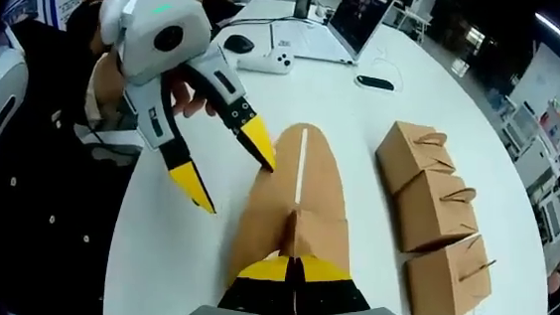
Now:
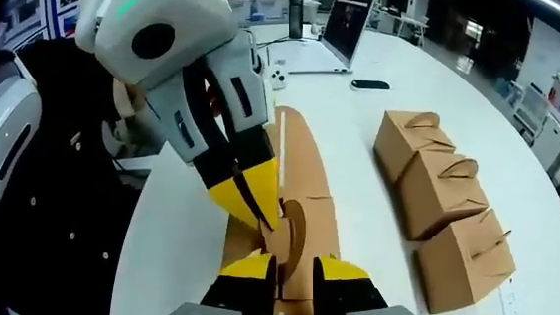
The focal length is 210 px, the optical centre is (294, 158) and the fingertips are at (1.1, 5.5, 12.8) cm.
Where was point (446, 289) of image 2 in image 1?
[431, 302]
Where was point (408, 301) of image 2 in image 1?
[394, 307]
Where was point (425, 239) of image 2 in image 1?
[417, 253]
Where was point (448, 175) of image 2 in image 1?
[449, 199]
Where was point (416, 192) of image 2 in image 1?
[415, 208]
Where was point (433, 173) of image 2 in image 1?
[436, 195]
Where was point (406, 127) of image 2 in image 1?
[415, 143]
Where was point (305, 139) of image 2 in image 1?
[327, 154]
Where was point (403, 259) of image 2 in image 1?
[394, 269]
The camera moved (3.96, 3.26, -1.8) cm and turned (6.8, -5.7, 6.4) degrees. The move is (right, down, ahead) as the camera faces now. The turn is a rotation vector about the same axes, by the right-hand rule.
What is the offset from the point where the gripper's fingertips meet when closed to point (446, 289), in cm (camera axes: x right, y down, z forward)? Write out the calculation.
Match in image 1: (431, 302)
Lens distortion: too large to triangulate
Depth ≈ 14.7 cm
Right of the camera ≈ 16.5 cm
Down from the camera ≈ 14.3 cm
From the fingertips = (right, down, depth) - fingertips = (16.5, 14.3, 14.7) - (1.1, 5.5, 12.8) = (15.4, 8.8, 1.9) cm
Would closing now pinch that exact spot? no
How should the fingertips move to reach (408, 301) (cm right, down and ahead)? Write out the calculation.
Match in image 1: (394, 307)
Lens distortion: too large to triangulate
Depth ≈ 18.0 cm
Right of the camera ≈ 13.8 cm
Down from the camera ≈ 17.3 cm
From the fingertips = (right, down, depth) - fingertips = (13.8, 17.3, 18.0) - (1.1, 5.5, 12.8) = (12.7, 11.8, 5.2) cm
Would closing now pinch that exact spot? no
